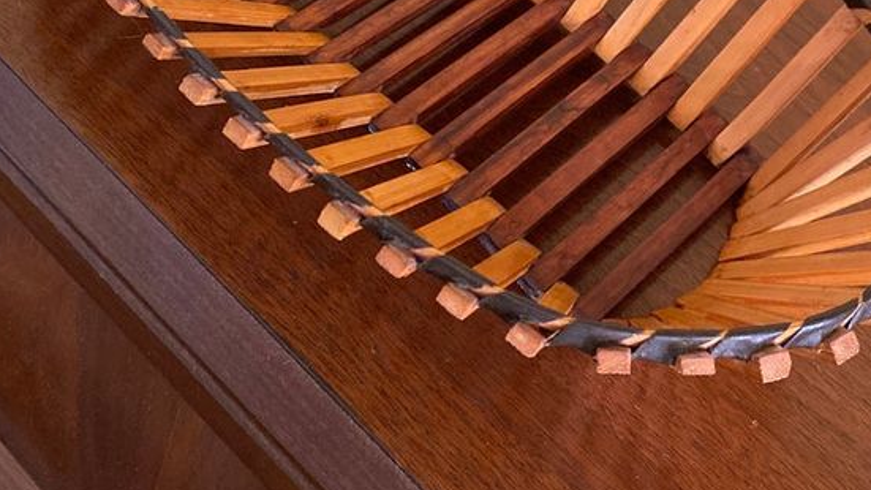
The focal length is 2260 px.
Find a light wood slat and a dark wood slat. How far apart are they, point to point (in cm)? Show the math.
Light wood slat: at (841, 231), depth ≈ 58.2 cm
Dark wood slat: at (549, 125), depth ≈ 62.6 cm
Gap in the image plane ≈ 7.8 cm
Depth gap = 62.6 - 58.2 = 4.4 cm
Total distance = √(gap in the image plane² + depth gap²) = √(7.8² + 4.4²) = 9.0 cm
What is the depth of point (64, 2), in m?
0.633
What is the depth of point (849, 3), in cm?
61.4
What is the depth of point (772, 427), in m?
0.589
